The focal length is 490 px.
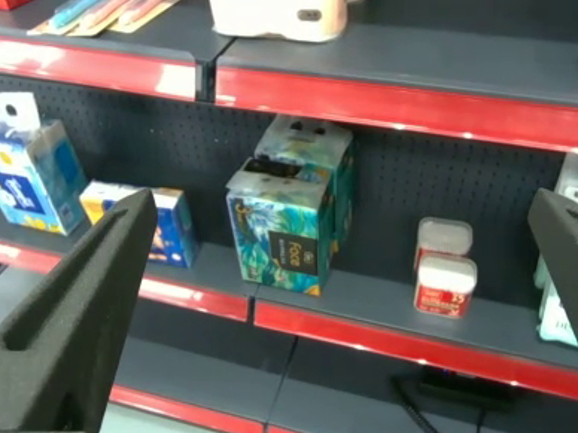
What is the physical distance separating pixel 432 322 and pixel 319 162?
290 millimetres

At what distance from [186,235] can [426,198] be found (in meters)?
0.417

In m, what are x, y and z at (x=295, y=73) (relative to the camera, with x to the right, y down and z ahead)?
(0.008, -0.143, 0.490)

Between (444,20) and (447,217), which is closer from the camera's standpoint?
(444,20)

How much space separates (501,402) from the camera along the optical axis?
3.118ft

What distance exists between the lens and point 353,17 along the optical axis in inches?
23.14

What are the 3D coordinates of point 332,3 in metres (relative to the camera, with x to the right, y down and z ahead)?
(0.047, -0.225, 0.516)

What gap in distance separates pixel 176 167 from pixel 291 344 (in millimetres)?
452

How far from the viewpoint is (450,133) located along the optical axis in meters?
0.461

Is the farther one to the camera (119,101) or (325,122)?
(119,101)

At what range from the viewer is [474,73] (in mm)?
470

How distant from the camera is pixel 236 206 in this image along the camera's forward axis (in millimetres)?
677

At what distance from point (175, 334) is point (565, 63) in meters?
0.914

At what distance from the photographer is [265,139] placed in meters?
0.754

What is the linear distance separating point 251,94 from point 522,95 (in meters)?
0.262

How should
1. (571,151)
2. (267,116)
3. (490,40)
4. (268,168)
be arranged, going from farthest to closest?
(267,116), (268,168), (490,40), (571,151)

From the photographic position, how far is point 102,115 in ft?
3.172

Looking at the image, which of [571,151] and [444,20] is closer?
[571,151]

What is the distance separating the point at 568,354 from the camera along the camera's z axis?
2.179 ft

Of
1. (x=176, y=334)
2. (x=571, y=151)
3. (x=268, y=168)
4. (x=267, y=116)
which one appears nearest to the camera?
(x=571, y=151)

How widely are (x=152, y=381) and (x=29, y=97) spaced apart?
23.17 inches

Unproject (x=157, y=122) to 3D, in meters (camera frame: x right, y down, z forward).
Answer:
(-0.247, -0.177, 0.934)

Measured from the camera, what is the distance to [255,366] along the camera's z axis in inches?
40.58
